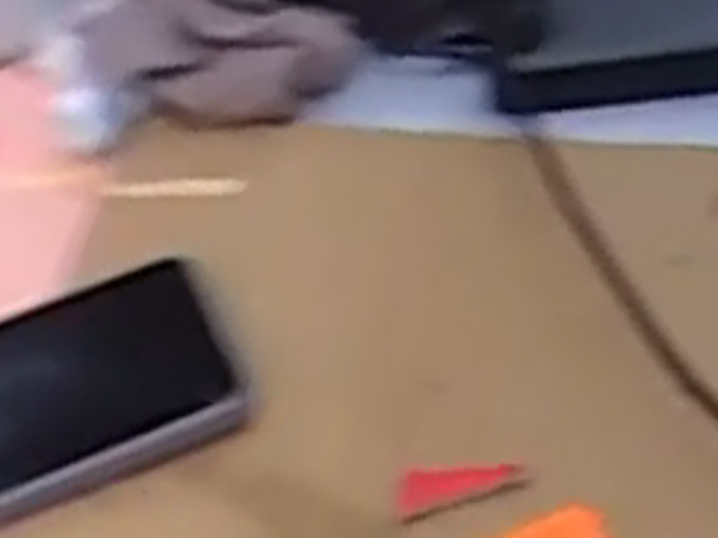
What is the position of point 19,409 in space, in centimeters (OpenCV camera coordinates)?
(-10.5, 4.4, 57.6)

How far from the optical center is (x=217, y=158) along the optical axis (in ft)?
2.189

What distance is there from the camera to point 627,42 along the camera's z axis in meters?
0.658

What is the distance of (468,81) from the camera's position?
692 mm

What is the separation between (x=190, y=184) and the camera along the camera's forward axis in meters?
0.662

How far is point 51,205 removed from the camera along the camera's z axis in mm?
662

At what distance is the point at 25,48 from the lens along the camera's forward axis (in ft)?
2.440

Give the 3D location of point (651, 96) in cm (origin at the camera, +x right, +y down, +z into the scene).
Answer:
(11.0, -6.5, 66.3)

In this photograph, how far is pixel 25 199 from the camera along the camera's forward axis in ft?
2.184

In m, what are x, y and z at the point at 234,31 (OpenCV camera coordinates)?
(-0.045, -0.088, 0.670)

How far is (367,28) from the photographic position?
0.711m

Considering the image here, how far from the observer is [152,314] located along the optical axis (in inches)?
23.36
